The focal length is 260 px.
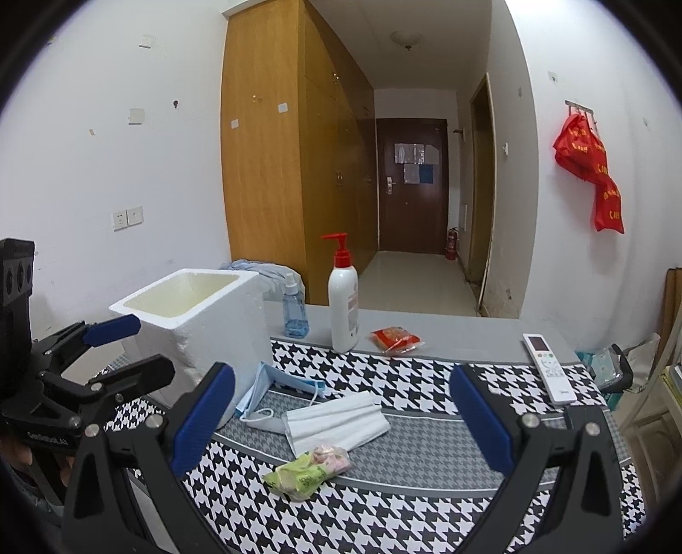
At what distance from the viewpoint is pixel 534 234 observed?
102.1 centimetres

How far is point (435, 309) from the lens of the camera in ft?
7.116

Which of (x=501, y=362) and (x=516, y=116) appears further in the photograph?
(x=516, y=116)

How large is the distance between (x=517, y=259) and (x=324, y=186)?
1341 millimetres

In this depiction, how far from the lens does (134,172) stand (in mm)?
879

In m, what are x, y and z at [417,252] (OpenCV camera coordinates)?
(1.144, -0.575, 3.811)

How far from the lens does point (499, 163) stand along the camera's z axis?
58.80 inches

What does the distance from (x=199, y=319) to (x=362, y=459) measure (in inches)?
9.34

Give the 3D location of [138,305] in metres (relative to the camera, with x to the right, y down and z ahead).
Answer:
(-0.305, 0.023, 0.305)

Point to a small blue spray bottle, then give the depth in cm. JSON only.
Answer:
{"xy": [294, 310], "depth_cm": 48.1}

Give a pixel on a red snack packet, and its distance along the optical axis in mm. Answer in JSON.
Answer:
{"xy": [394, 338], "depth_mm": 437}

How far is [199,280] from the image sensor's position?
0.391 meters

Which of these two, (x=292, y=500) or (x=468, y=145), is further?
(x=468, y=145)

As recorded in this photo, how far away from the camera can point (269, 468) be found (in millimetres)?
236

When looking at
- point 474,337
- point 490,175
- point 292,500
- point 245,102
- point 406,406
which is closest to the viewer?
point 292,500

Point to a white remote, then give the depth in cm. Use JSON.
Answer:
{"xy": [550, 370], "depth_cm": 30.7}

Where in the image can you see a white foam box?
[192,307]

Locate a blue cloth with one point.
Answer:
[264,272]

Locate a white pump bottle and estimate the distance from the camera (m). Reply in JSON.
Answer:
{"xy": [343, 302], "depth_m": 0.408}

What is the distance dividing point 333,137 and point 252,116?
27.83 inches

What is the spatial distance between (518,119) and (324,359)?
63.85 inches

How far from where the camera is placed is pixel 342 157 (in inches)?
79.15

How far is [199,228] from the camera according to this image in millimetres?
1393
